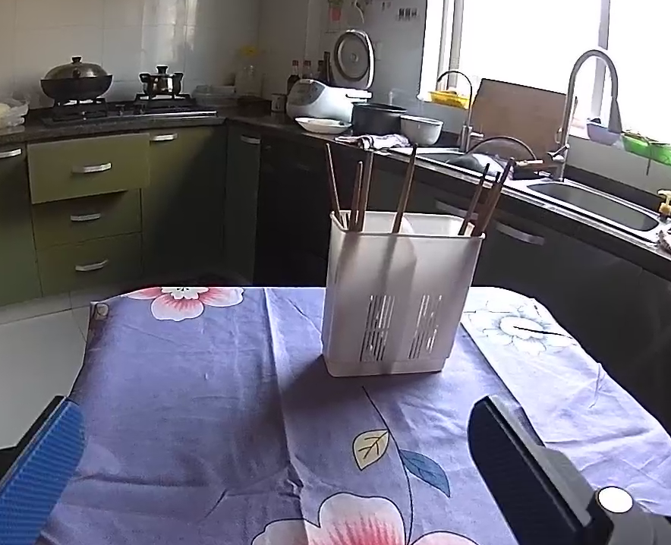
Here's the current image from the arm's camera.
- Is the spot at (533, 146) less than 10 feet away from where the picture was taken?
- yes
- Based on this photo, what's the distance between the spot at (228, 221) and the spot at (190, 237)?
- 0.6 feet
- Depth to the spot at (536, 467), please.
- 0.3 feet
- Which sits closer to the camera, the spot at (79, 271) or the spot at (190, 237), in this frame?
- the spot at (79, 271)
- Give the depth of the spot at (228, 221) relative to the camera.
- 6.9 feet
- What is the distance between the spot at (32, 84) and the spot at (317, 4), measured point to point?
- 4.8 feet
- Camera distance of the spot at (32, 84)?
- 5.7 feet
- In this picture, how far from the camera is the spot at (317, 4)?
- 6.8 feet
